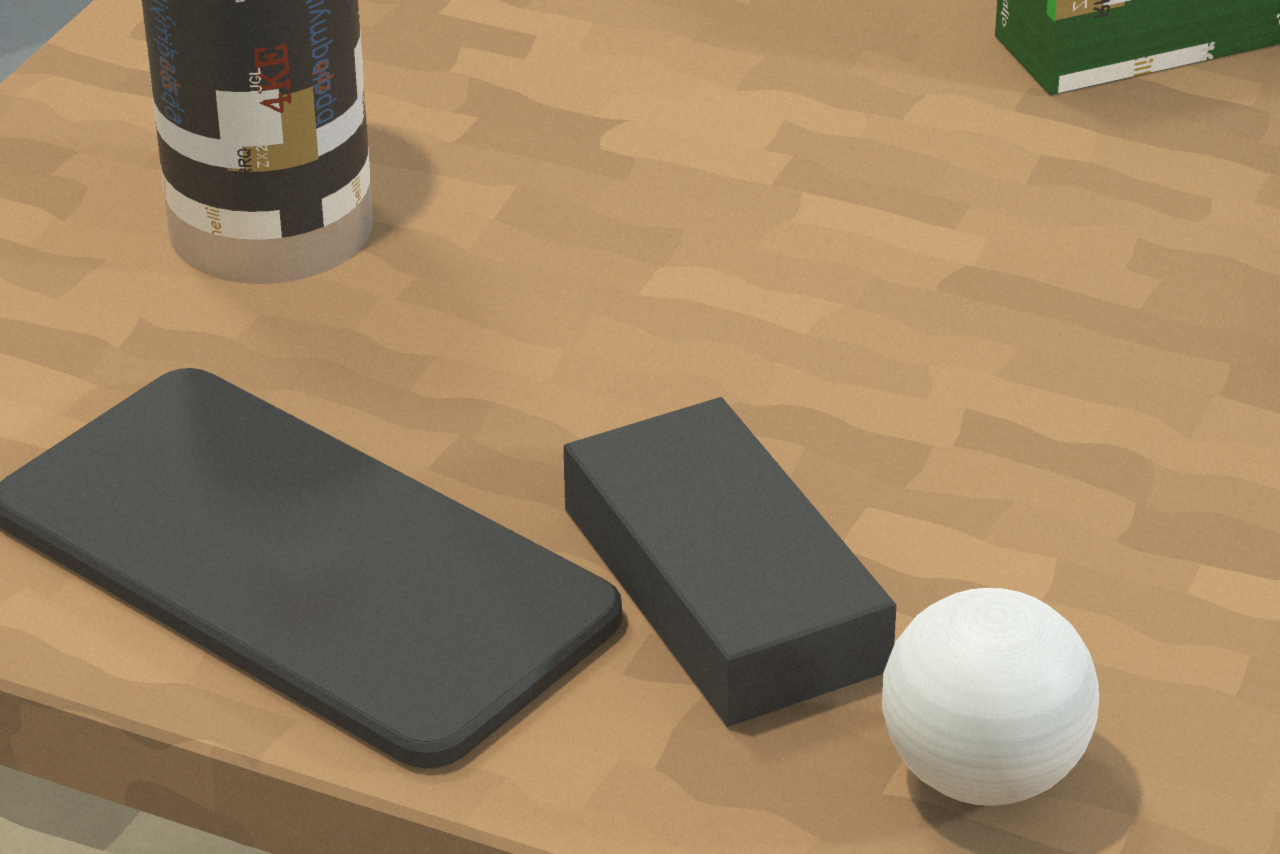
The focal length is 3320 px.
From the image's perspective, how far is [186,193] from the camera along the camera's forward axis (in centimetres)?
91.6

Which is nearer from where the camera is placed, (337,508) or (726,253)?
(337,508)

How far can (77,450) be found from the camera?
2.799 ft

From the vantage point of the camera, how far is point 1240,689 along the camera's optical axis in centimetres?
79.0

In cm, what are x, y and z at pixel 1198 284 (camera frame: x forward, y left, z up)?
(92.2, -15.5, 4.0)

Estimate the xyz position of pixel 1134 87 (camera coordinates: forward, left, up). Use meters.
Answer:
(1.003, -0.150, 0.103)

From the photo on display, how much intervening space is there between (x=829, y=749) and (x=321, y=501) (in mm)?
150

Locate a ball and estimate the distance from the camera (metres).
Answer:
(990, 696), 0.728 metres

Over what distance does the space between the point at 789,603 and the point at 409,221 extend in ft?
0.72

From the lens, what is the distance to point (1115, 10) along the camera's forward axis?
0.99 m

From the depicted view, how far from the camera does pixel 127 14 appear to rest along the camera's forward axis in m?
1.04

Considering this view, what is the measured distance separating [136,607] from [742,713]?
153 mm

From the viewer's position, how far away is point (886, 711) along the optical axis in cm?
74.8

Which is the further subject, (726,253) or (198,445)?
(726,253)

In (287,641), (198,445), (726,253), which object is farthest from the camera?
(726,253)

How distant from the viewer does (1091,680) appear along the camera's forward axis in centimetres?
74.2

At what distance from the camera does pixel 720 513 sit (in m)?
0.81

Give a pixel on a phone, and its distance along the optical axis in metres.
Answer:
(311,565), 0.816 metres

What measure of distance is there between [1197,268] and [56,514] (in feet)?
1.06
